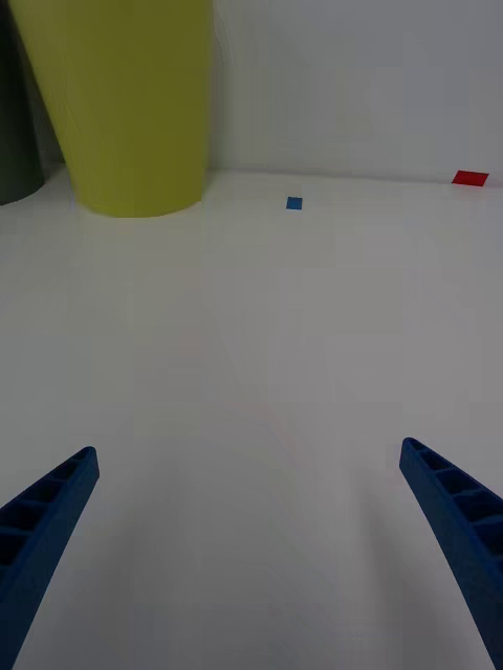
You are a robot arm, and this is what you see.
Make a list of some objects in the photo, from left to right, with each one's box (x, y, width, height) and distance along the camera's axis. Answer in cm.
1. yellow cup: [9, 0, 204, 217], 37.2 cm
2. blue square: [286, 197, 17, 13], 51.2 cm
3. red square: [453, 171, 36, 15], 57.9 cm

